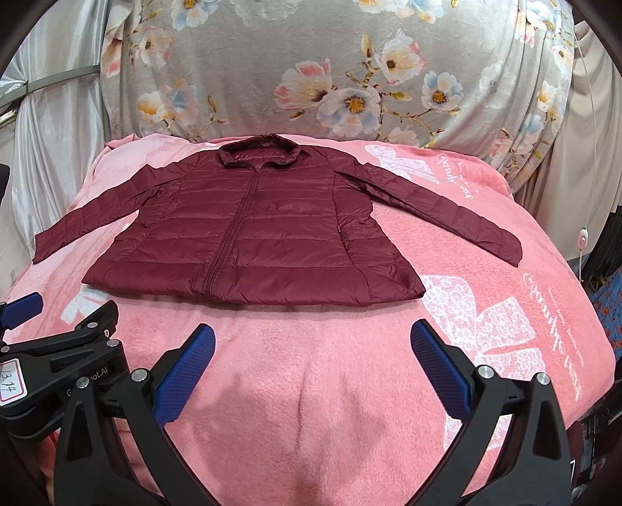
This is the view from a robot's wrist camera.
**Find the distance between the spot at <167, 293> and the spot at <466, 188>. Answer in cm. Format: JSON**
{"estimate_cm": 79.1}

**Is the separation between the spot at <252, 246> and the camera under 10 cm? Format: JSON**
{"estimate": false}

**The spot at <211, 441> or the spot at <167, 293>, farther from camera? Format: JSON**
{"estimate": "spot at <167, 293>"}

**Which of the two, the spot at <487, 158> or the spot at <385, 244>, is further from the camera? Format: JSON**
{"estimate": "spot at <487, 158>"}

